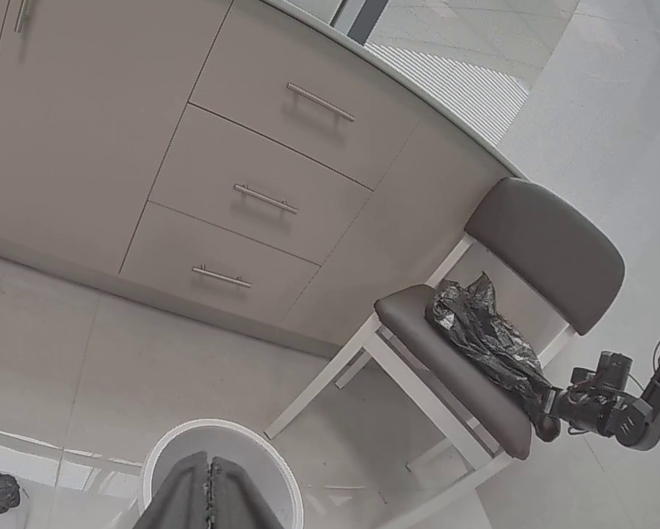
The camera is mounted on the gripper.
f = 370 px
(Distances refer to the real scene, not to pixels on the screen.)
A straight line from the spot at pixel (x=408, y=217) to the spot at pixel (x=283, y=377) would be 0.549 m long.
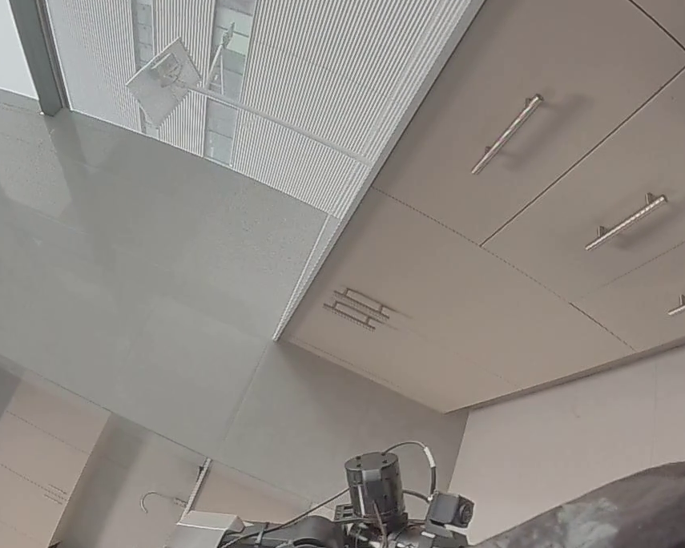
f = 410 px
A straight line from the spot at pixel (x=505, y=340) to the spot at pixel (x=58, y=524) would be 2.769 m long.
